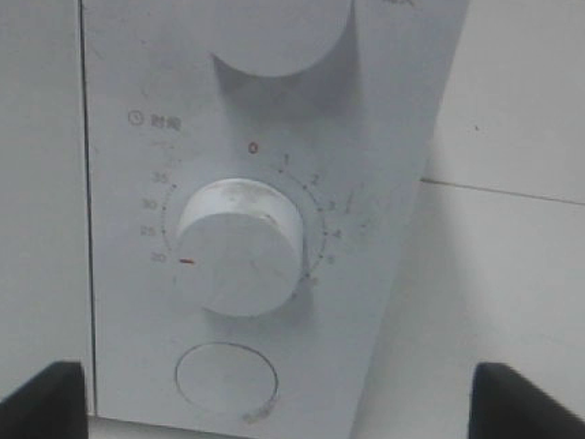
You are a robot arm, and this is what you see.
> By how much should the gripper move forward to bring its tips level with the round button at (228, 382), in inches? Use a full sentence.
The forward offset of the round button at (228, 382) from the gripper's fingertips along the approach axis is 4.1 inches.
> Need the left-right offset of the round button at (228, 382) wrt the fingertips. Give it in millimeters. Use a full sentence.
The horizontal offset in the image from the tool tip to the round button at (228, 382) is 17 millimeters to the left.
